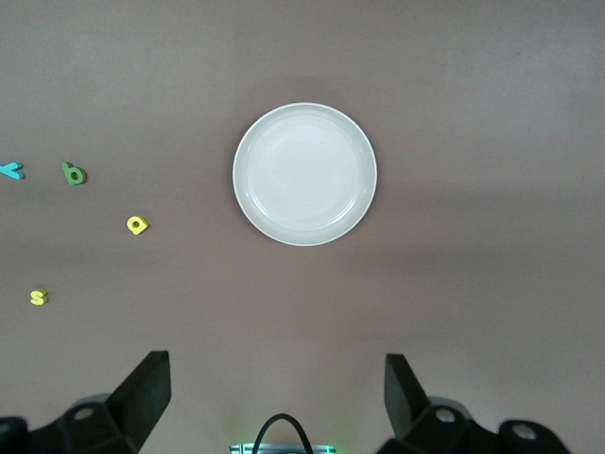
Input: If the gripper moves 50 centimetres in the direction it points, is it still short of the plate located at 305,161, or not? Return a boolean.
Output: false
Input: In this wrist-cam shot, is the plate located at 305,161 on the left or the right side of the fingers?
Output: My answer: right.
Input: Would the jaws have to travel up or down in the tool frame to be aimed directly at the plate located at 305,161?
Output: Move the gripper up.
